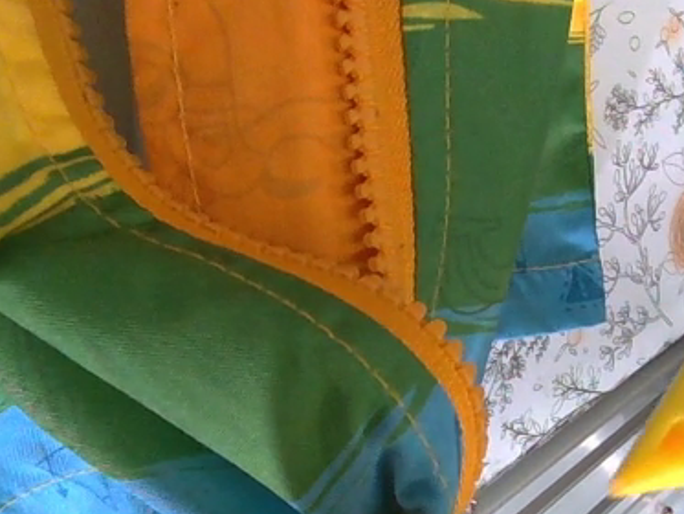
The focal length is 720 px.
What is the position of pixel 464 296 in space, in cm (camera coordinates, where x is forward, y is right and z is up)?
(10.8, 1.9, -0.6)

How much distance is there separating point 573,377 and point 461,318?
0.631 ft

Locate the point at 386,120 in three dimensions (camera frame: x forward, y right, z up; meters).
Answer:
(0.098, 0.006, 0.018)

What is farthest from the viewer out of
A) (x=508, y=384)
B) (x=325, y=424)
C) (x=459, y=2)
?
(x=508, y=384)

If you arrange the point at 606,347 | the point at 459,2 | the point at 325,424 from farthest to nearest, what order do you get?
the point at 606,347, the point at 459,2, the point at 325,424

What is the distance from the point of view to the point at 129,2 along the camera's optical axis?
0.099 m

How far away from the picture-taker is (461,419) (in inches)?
3.33

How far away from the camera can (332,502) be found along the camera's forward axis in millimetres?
80

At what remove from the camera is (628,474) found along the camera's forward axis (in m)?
0.127

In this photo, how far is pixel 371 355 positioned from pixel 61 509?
0.102 m

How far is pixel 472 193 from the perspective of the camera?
105mm

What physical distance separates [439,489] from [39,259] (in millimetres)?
56

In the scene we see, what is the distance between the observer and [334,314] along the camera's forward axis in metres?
0.084

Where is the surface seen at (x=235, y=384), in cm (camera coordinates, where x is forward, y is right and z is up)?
(8.1, -1.2, -1.4)

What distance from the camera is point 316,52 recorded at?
0.096 meters

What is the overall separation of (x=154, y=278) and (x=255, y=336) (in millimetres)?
16

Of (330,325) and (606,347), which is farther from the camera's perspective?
(606,347)

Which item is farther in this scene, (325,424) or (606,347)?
(606,347)

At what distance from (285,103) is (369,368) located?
38 millimetres

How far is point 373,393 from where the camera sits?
7.9 centimetres

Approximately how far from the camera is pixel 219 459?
3.77 inches

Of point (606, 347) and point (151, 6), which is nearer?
point (151, 6)
